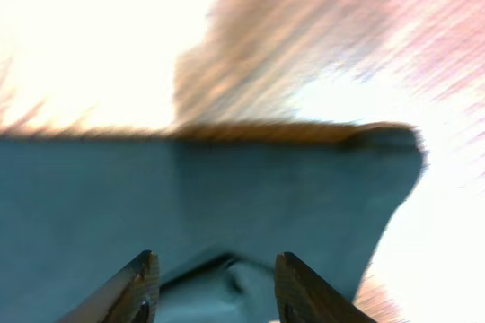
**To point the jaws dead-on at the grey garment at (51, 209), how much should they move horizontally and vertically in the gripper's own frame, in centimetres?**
It's 10cm left and 3cm down.

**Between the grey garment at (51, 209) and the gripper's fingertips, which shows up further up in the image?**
The grey garment at (51, 209) is further up in the image.

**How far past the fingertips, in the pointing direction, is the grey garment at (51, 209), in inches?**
Something like 3in.

